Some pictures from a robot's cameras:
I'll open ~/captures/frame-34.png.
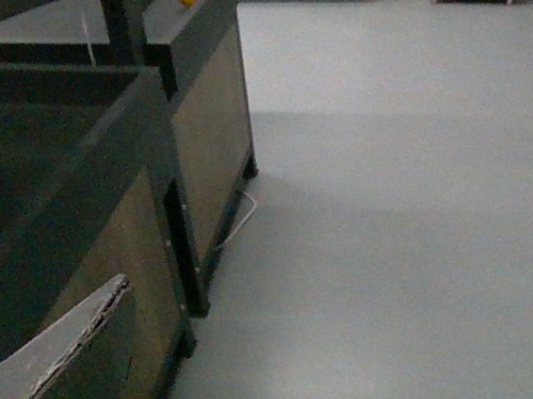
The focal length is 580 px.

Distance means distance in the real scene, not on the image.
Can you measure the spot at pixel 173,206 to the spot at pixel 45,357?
Approximately 1083mm.
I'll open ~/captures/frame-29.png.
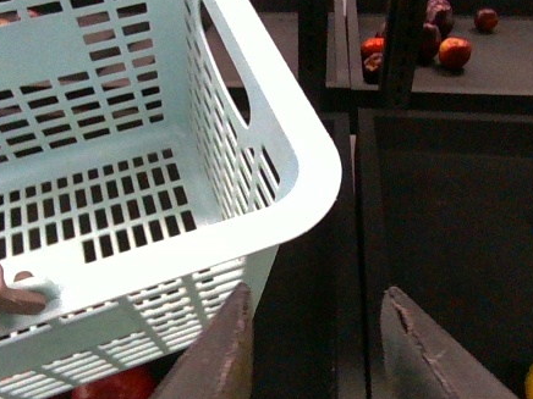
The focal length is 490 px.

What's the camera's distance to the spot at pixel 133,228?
Approximately 423mm.
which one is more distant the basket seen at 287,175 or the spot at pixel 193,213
The spot at pixel 193,213.
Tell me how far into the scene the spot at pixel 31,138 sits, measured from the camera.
Approximately 426mm.
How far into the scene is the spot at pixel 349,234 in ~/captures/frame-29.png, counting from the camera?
Approximately 639mm.
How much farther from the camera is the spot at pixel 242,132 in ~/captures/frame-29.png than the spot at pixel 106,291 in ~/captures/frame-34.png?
188mm.
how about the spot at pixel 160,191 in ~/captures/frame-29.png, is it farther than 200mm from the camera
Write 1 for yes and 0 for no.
1
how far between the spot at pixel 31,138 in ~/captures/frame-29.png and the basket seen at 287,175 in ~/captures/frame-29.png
Approximately 301mm.
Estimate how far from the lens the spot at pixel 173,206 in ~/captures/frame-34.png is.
Approximately 1153mm.
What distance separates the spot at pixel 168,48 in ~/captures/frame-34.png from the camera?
Approximately 1015mm.
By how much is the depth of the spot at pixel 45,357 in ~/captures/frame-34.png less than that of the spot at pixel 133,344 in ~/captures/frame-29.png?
197mm.
